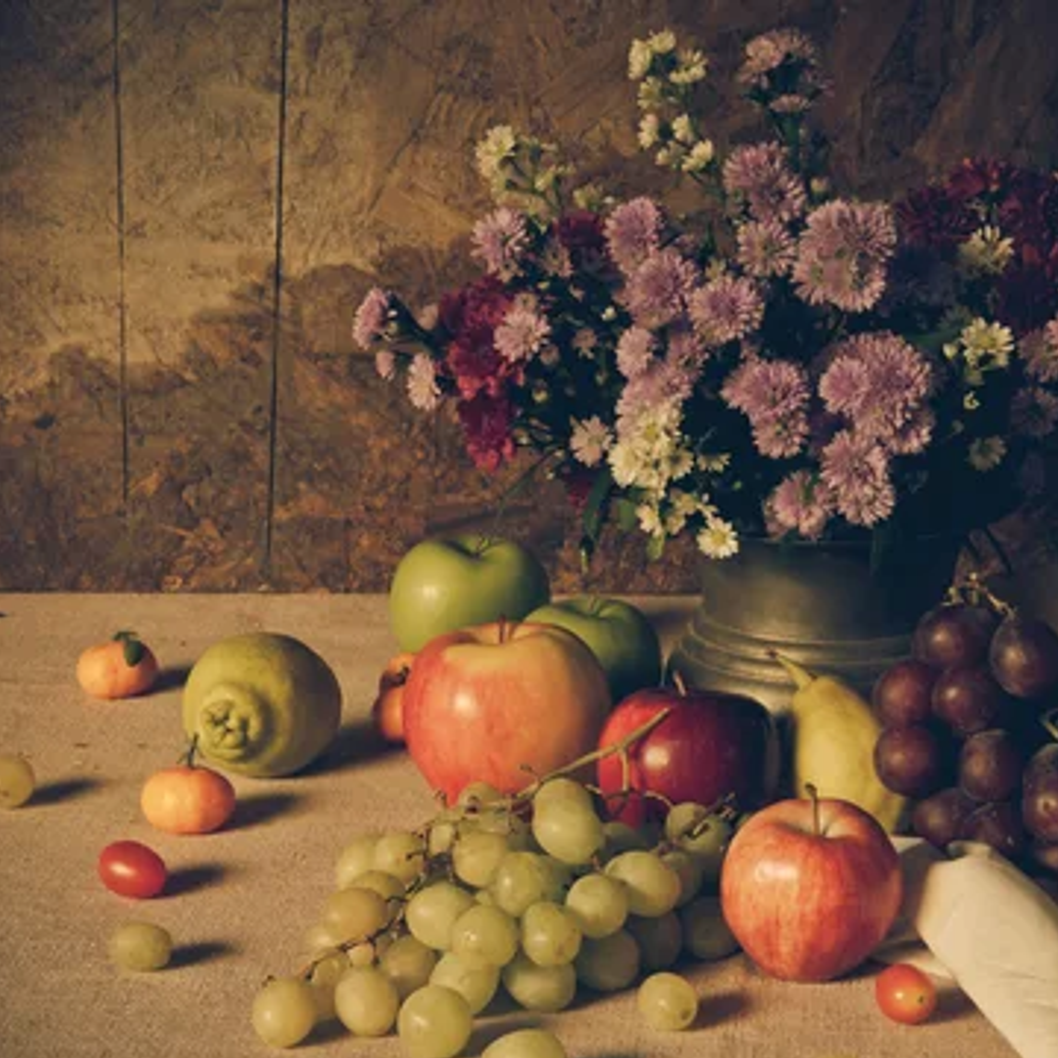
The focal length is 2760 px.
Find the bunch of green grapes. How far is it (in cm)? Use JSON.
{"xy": [506, 927], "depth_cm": 102.3}
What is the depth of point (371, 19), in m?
1.486
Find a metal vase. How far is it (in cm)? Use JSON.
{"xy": [809, 612], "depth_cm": 122.4}
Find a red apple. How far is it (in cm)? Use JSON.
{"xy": [501, 706], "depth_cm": 118.0}
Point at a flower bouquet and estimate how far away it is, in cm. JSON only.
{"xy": [792, 318], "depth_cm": 116.7}
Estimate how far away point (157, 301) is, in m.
1.524
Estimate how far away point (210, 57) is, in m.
1.487
